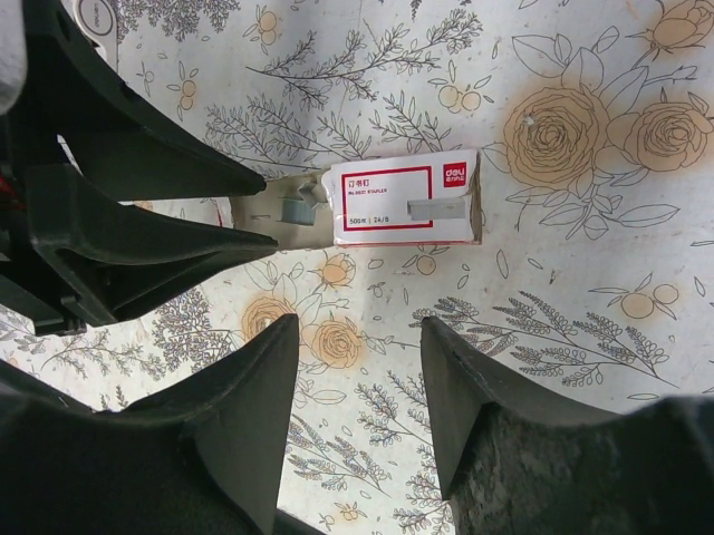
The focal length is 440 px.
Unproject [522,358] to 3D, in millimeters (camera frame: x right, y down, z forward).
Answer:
(73, 39, 196)

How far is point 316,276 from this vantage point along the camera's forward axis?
0.232 m

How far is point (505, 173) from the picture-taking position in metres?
0.189

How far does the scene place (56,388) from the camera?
1.088 ft

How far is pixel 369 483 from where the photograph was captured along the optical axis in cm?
23.5

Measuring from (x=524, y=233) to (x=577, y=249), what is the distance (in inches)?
0.87

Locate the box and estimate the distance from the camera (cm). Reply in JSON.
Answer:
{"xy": [404, 198], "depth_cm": 19.4}

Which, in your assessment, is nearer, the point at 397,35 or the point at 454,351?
the point at 454,351

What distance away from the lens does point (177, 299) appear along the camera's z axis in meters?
0.271

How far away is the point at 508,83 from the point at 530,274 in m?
0.083

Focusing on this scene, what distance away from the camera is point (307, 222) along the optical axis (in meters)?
0.229

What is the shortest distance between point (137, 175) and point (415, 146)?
0.403ft

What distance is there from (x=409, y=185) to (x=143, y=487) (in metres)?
0.161

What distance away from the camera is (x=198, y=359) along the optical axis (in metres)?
0.271

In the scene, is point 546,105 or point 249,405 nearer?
point 249,405

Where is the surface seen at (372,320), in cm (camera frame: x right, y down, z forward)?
(0.6, 2.4, 22.2)

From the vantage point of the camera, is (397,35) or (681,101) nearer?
(681,101)

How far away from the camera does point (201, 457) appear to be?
0.197ft
